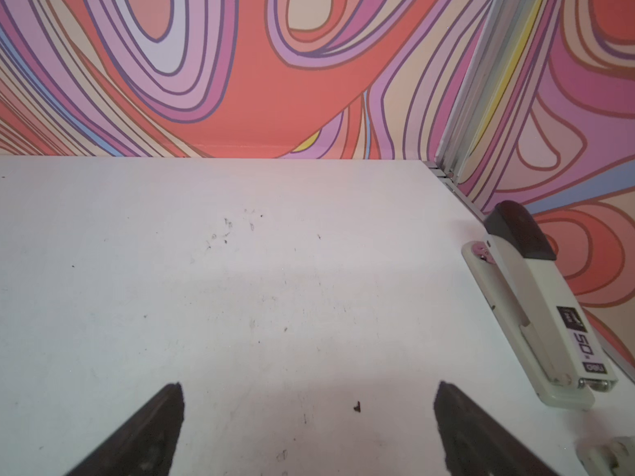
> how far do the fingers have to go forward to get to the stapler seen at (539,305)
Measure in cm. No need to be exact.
10 centimeters
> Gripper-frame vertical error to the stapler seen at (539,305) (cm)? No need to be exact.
down: 4 centimeters
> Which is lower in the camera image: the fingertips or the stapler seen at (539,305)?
the fingertips
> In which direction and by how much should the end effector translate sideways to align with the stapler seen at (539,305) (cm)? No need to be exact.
right: 16 centimeters
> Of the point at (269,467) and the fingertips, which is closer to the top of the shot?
the fingertips
